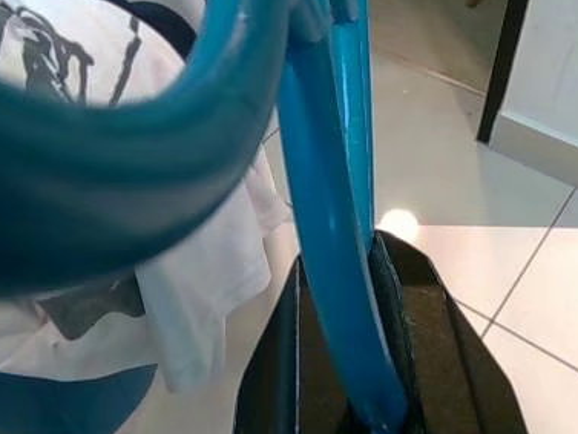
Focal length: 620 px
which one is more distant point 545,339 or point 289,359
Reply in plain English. Out of point 545,339 and point 289,359, the one further from the camera is point 545,339.
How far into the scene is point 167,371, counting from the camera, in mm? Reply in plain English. Seen from the camera, point 167,371 lies at a depth of 331 millimetres.
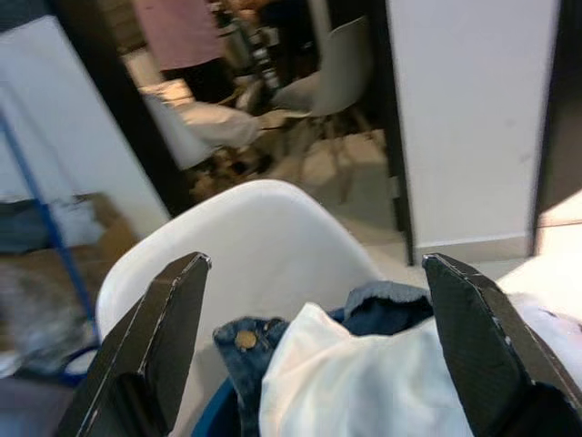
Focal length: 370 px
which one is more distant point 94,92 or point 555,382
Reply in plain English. Out of point 94,92 and point 555,382, the one further from the camera is point 94,92.
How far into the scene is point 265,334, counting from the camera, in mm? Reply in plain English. Seen from the camera, point 265,334 lies at a depth of 330 millimetres.
